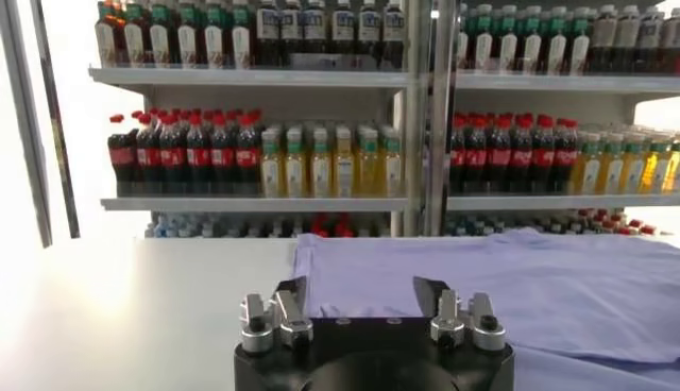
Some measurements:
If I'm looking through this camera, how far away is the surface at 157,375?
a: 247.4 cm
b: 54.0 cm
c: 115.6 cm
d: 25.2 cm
d
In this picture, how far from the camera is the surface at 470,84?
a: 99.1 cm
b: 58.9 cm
a
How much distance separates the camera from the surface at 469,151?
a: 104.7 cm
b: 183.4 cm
a
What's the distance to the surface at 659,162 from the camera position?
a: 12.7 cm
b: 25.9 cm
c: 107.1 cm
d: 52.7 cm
c
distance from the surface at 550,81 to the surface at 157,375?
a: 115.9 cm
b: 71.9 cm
a
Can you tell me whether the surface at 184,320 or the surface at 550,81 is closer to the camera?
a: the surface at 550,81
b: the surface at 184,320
b
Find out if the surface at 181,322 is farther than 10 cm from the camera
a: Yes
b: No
a
